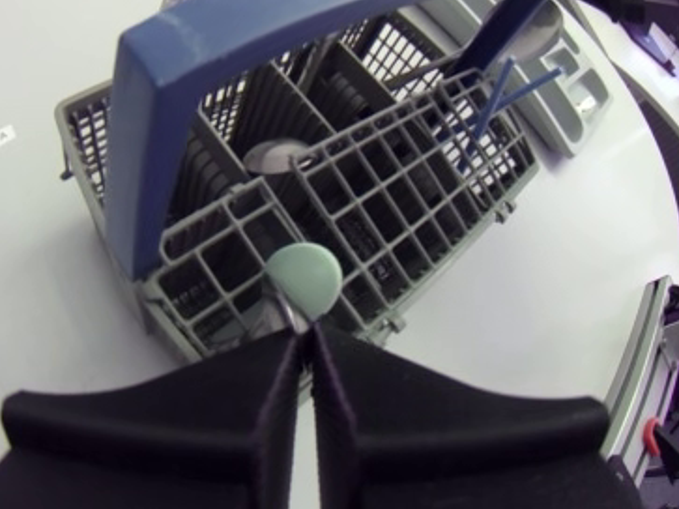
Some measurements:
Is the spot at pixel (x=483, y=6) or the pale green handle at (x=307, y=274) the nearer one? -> Closer: the pale green handle at (x=307, y=274)
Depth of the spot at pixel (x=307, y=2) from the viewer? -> 6.7 cm or so.
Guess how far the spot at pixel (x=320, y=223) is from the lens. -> 16.3 cm, roughly.
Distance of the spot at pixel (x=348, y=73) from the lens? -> It's 21.7 cm away.
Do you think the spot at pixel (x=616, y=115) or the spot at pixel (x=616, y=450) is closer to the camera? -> The spot at pixel (x=616, y=450), I think.
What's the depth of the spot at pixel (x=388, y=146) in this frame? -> Roughly 17.9 cm.
